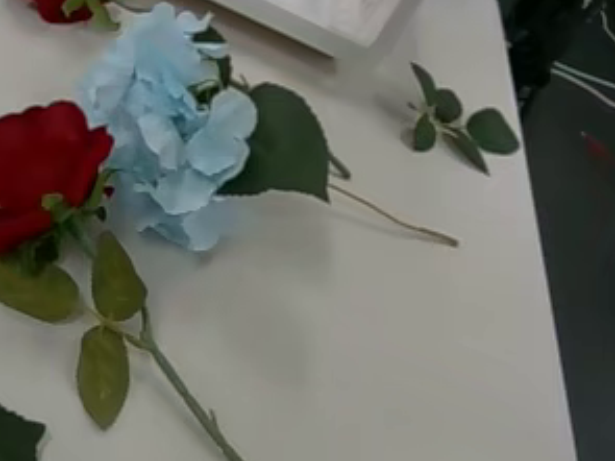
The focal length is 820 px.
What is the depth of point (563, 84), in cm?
291.5
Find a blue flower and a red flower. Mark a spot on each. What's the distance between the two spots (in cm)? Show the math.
Blue flower: at (165, 111), depth ≈ 47.8 cm
Red flower: at (17, 165), depth ≈ 43.4 cm
Gap across the image ≈ 8.6 cm
Depth gap = 47.8 − 43.4 = 4.4 cm
Total distance = √(gap across the image² + depth gap²) = √(8.6² + 4.4²) = 9.7 cm
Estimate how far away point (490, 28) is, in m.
0.95
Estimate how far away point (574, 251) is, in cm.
224.1
